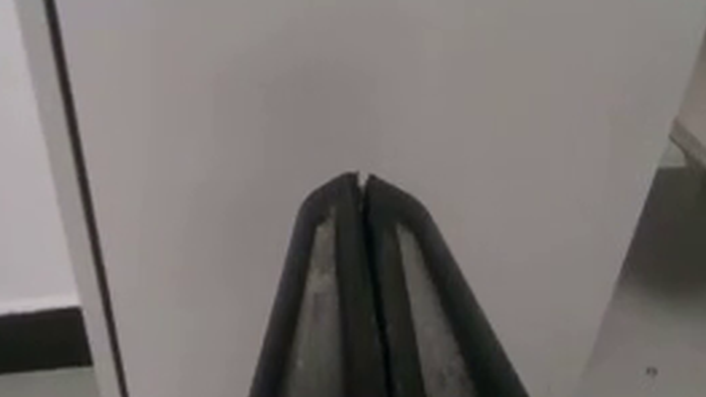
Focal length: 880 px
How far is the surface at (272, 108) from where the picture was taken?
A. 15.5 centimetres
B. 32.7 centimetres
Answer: B
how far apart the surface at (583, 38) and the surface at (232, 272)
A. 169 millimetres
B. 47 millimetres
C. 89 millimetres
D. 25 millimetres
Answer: A
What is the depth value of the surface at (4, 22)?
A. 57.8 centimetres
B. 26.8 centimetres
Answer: A
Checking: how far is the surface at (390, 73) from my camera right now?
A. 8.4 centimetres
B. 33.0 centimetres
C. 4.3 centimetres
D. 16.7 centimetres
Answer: B
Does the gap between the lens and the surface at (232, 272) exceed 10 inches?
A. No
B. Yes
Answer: B
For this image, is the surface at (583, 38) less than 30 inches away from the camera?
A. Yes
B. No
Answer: A
